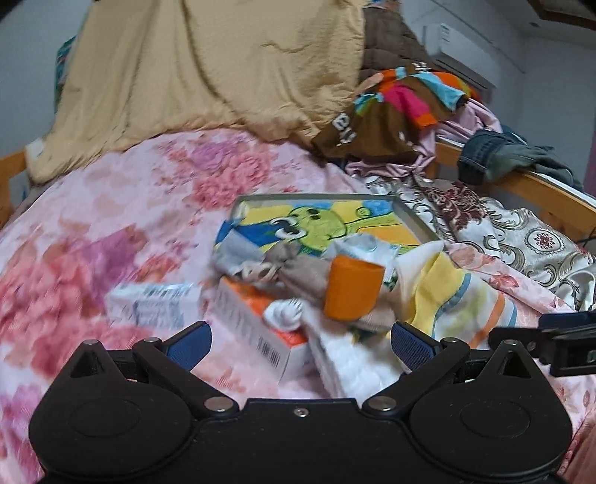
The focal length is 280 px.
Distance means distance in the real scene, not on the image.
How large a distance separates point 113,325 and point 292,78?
1026 mm

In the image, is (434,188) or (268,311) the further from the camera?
(434,188)

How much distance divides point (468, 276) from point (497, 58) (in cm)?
276.7

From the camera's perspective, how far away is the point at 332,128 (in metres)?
0.766

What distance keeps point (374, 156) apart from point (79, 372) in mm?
744

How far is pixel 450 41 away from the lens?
1.160 meters

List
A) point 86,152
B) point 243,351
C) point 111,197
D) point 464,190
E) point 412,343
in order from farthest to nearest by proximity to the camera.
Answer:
point 86,152, point 464,190, point 111,197, point 243,351, point 412,343

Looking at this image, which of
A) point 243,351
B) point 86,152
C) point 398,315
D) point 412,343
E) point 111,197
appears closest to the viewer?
point 412,343

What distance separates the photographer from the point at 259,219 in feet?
1.787

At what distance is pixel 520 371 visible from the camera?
6.7cm

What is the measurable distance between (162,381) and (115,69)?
1.174 meters

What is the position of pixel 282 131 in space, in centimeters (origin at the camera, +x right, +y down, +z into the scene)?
(-5.9, -37.5, 77.2)

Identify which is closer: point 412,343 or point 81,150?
point 412,343

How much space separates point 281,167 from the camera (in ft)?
2.457

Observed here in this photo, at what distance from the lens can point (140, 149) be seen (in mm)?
648

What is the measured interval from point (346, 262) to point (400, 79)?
0.792 meters

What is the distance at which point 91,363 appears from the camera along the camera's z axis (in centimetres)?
7.2

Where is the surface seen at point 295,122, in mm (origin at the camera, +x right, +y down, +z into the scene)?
(-19, -405, 771)

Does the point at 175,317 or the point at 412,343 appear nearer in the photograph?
the point at 412,343

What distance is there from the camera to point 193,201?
563 mm

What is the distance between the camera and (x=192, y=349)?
11.4cm

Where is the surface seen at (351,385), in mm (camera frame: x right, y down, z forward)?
(38, 98, 195)
